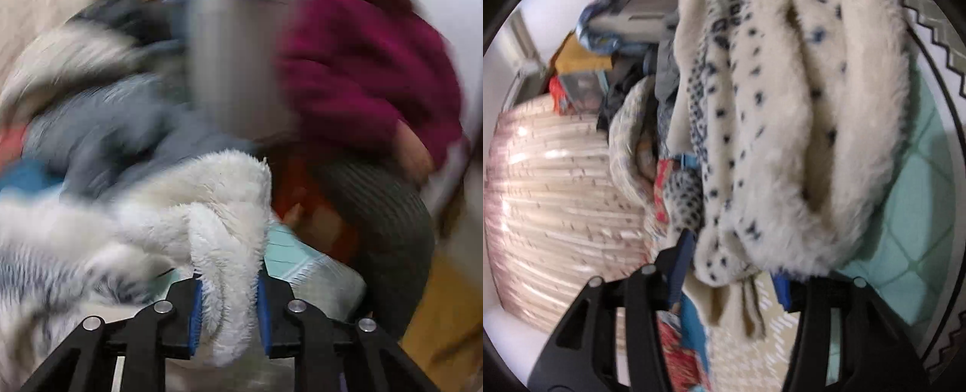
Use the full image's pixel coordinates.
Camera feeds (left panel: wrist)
farther from camera: the spot at pixel <248, 24> than the spot at pixel <214, 261>? Return a boolean.

True

Which is further into the scene, the spot at pixel <73, 79> or the spot at pixel <28, 196>?

spot at pixel <73, 79>

Does the spot at pixel <327, 365> or the spot at pixel <238, 38> sit farther from the camera?

spot at pixel <238, 38>

Report the point-to-point distance between the spot at pixel <72, 42> and the spot at pixel <73, 79>. Report lengths in mm. Digits only.

145

Could you check if the spot at pixel <72, 42> is closer to the camera than 1000 mm? Return a boolean.

True

